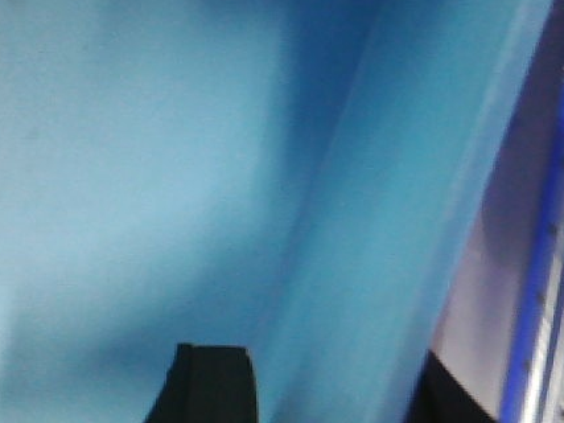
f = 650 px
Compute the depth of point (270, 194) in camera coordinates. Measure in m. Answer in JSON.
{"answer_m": 0.177}
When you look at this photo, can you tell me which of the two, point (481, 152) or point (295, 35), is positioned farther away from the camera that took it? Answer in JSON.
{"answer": "point (295, 35)"}
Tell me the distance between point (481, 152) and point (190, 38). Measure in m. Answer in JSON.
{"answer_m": 0.103}
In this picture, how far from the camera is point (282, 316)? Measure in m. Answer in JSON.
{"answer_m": 0.165}
